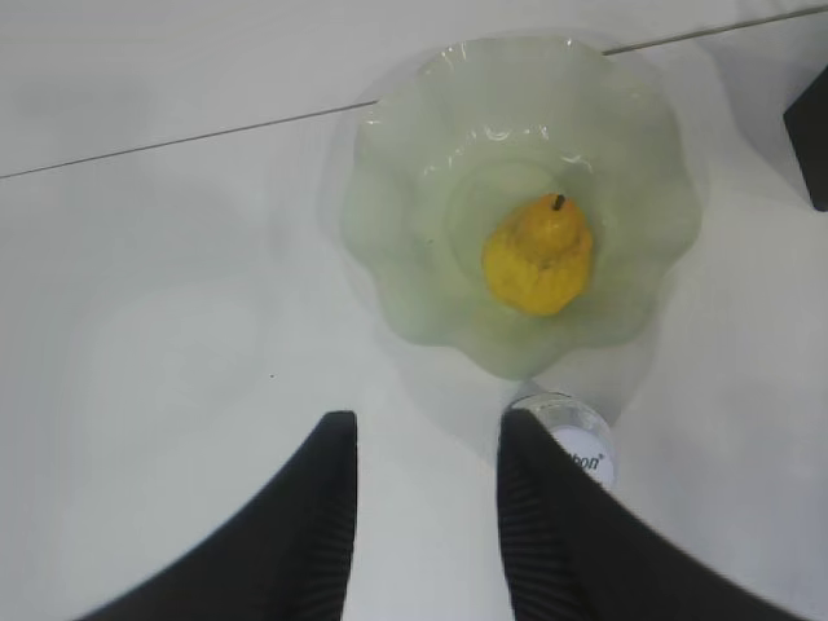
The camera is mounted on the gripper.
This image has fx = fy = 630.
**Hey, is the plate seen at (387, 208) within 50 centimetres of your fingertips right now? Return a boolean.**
True

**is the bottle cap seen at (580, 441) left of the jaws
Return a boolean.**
False

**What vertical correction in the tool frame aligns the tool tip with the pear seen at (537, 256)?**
4.1 centimetres down

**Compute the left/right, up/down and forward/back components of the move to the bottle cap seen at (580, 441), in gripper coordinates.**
6.0 centimetres to the right, then 6.8 centimetres down, then 10.4 centimetres forward

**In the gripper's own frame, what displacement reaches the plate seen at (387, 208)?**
2.2 centimetres to the left, then 3.0 centimetres down, then 31.7 centimetres forward

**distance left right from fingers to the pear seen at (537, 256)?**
6.7 centimetres to the right

